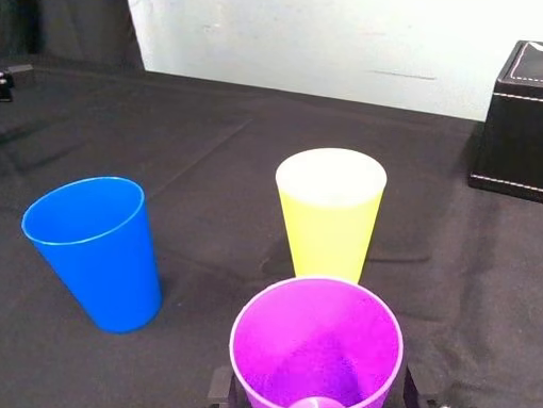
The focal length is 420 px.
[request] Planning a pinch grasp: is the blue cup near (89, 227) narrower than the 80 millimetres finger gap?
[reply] yes
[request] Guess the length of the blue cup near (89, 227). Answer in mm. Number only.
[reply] 94
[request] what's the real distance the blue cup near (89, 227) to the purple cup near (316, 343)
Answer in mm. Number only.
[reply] 164
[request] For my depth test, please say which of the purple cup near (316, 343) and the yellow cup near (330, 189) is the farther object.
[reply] yellow cup
